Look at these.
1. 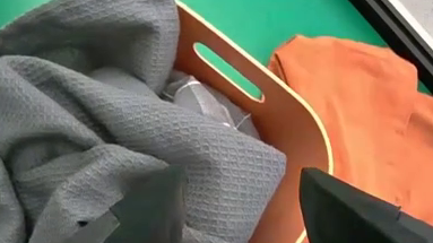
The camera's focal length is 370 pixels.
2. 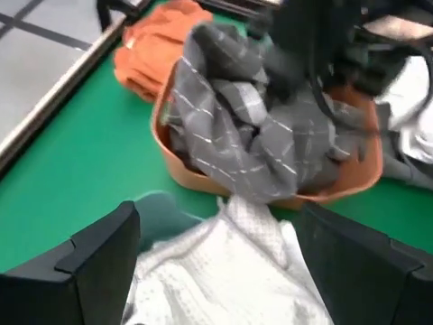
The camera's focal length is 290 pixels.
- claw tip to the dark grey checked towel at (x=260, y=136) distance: 22.0cm
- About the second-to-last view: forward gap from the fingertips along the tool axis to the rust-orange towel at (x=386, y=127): 22.7cm
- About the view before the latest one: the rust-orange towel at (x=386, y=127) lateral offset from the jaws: Right by 15.5cm
